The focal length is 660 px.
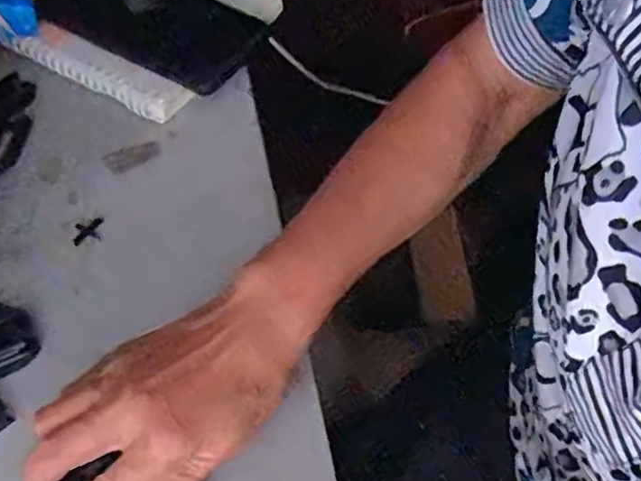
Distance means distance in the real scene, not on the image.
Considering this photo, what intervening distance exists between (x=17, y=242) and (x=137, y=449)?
196 mm

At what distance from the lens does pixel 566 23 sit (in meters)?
0.323

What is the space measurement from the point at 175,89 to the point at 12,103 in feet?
0.398

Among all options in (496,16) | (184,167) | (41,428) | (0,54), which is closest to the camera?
(41,428)

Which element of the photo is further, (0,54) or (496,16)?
(0,54)

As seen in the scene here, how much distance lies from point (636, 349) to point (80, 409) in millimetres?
248

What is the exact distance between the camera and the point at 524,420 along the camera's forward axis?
41.4 centimetres

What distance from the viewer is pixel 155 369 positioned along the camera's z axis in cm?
31.6

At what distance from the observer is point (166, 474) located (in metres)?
0.307

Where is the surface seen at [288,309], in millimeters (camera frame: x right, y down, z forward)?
(-16, 38, 343)

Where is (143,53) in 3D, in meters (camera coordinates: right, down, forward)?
(-0.124, -0.128, 0.518)

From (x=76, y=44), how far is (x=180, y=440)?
13.22 inches

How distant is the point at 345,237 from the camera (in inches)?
14.42

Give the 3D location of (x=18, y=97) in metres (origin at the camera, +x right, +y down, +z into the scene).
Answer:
(-0.216, -0.097, 0.527)

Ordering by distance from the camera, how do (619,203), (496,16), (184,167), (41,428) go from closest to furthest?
(619,203), (41,428), (496,16), (184,167)

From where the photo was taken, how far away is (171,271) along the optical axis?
0.438 m

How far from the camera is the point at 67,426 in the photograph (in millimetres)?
311

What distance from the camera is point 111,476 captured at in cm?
30.5

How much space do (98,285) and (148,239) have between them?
0.044 meters

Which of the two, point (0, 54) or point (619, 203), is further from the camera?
point (0, 54)

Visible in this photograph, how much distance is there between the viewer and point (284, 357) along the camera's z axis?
0.337 meters

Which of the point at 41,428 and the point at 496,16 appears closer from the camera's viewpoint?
the point at 41,428

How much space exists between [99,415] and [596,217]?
0.766ft
